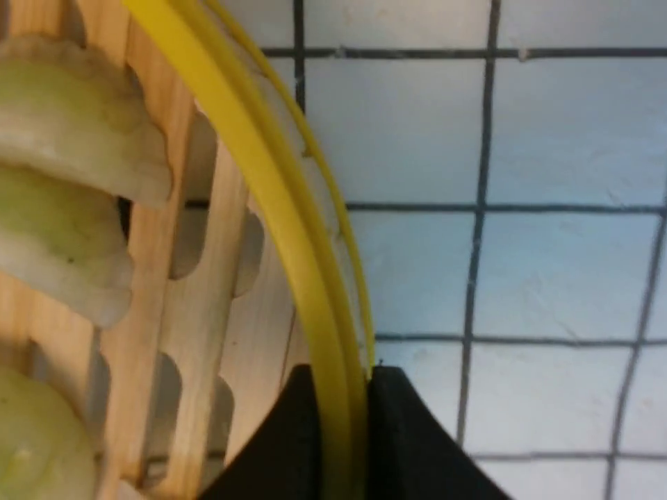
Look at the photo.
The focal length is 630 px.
Prompt: Estimate the camera's range to point (101, 385).
Response: 15.3 cm

Prompt: Guess how far point (41, 284) is from the lens.
Response: 14.0 cm

Prompt: Find the distance between point (443, 272) and the camera.
Response: 16.9 cm

Prompt: Quick one: depth of point (215, 322)?
Response: 14.6 cm

Prompt: Looking at this photo, what's the depth of point (397, 307)?
Response: 17.2 cm

Prompt: Compute the depth of point (541, 375) in camera coordinates.
Response: 17.8 cm

Prompt: What's the spatial distance between point (101, 385) and point (41, 284)?
Response: 3.0 cm

